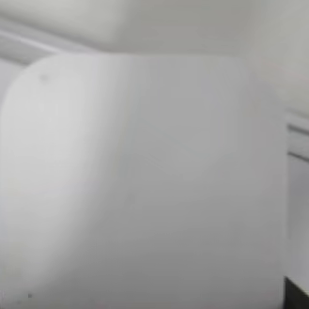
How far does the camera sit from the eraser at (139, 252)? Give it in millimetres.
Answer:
Around 94 mm
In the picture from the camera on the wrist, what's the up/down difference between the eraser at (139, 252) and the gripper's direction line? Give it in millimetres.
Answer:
26 mm up
